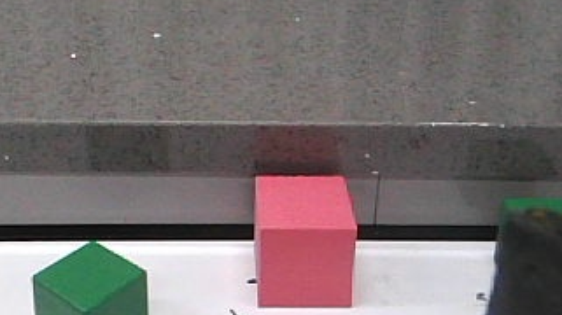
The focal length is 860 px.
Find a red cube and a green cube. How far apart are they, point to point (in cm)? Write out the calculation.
Red cube: at (305, 231), depth ≈ 51.2 cm
Green cube: at (91, 296), depth ≈ 47.3 cm
Offset in the image plane ≈ 12.5 cm
Depth offset = 51.2 - 47.3 = 3.9 cm
Total distance = √(offset in the image plane² + depth offset²) = √(12.5² + 3.9²) = 13.1 cm
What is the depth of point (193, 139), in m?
0.571
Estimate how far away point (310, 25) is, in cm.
72.2
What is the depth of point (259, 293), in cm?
53.4
